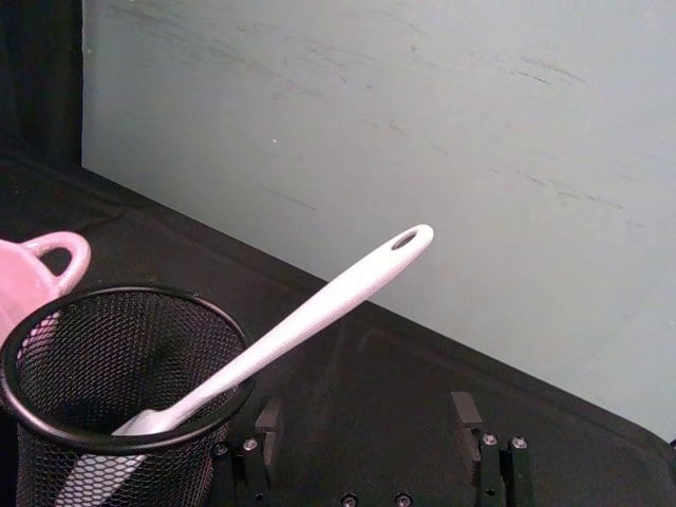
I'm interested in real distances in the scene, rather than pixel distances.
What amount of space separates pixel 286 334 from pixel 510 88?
57.3 cm

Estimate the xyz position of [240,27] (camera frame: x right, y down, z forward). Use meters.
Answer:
(-0.158, -0.369, 0.673)

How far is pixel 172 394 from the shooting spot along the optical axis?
0.219 meters

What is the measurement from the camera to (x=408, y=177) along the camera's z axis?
2.259ft

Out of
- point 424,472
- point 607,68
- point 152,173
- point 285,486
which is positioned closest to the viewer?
point 285,486

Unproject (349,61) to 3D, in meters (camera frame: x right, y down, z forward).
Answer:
(0.018, -0.299, 0.645)

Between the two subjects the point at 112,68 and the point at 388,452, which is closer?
the point at 388,452

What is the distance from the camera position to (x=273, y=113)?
2.350ft

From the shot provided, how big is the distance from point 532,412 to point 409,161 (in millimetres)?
427

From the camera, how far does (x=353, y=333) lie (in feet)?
1.272

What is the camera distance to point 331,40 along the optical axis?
64.0cm

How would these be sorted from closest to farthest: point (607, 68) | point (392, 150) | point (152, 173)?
point (607, 68) < point (392, 150) < point (152, 173)

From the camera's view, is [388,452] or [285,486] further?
[388,452]

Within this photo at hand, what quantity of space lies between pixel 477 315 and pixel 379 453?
1.658ft

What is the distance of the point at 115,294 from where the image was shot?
0.193 metres

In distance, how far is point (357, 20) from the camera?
0.618 m

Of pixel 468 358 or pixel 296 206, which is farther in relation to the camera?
pixel 296 206

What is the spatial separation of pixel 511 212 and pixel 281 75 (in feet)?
1.430

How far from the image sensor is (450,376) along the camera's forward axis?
0.378m

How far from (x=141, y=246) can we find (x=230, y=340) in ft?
0.950

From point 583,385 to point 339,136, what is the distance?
2.028 feet

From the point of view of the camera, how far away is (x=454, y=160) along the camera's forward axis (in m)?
0.654

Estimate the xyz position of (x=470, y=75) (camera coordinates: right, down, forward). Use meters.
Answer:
(0.193, -0.259, 0.599)
